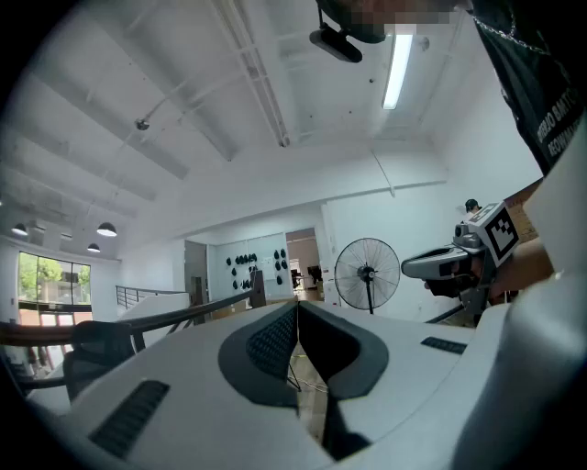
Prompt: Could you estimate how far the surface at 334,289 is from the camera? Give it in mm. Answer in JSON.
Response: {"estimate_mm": 2648}

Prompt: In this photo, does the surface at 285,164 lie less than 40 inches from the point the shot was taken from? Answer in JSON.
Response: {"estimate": false}

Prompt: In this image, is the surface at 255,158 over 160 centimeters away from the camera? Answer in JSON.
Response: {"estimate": true}

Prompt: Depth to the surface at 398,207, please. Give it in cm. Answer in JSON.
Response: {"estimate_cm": 174.8}

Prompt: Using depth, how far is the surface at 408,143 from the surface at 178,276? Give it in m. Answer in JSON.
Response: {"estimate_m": 5.752}

